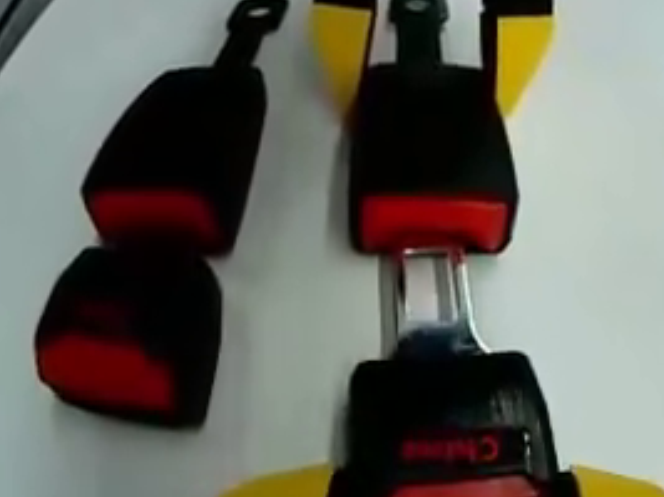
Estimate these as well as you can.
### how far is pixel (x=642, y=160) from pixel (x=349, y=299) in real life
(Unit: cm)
13.6cm.

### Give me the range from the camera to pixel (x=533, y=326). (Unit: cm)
15.8cm.

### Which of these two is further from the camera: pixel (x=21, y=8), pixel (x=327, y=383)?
Pixel (x=21, y=8).

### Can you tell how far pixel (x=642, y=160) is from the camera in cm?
19.1cm.

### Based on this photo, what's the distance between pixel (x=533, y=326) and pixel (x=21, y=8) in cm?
36.1cm.

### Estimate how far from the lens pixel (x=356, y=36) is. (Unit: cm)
17.8cm.

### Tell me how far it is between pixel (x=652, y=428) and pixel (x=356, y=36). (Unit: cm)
16.7cm.

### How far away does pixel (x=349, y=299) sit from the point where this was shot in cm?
16.9cm.

